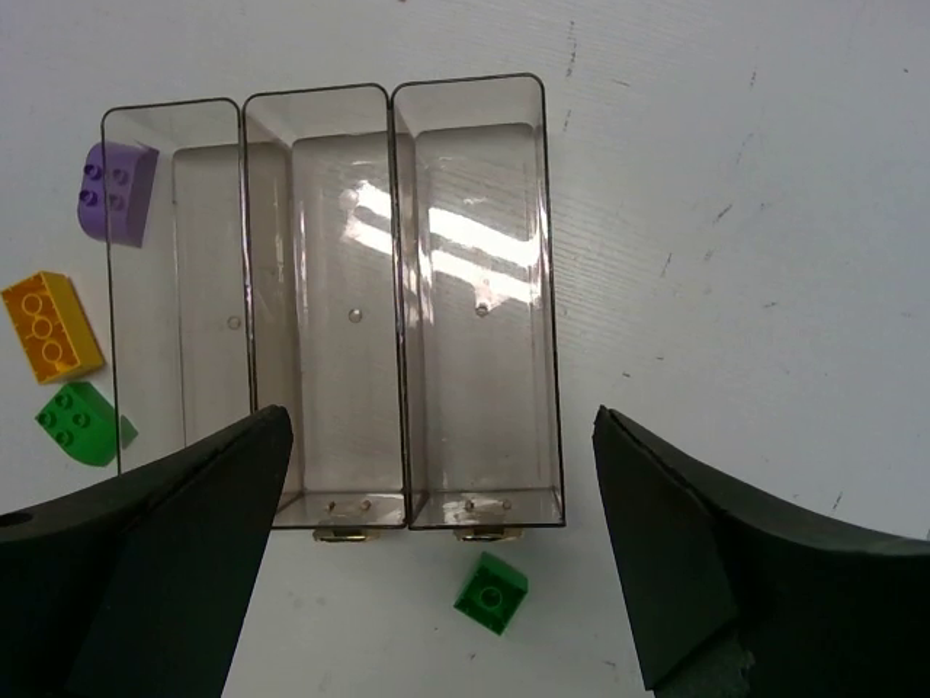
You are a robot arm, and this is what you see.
After a horizontal mirror of the image, is the orange-yellow brick @ <44, 306> found to the right or left of the green brick @ <496, 589>?
A: right B: left
Answer: A
To wedge a folded napkin into the gap between the purple brick @ <131, 163> and the green brick @ <496, 589>, which side of the purple brick @ <131, 163> should it go against, from the camera's view: left or right?
A: right B: left
Answer: A
If a horizontal line swept up the image from its bottom edge, which would it touch first, the purple brick @ <131, 163> or the green brick @ <496, 589>?
A: the purple brick B: the green brick
Answer: B
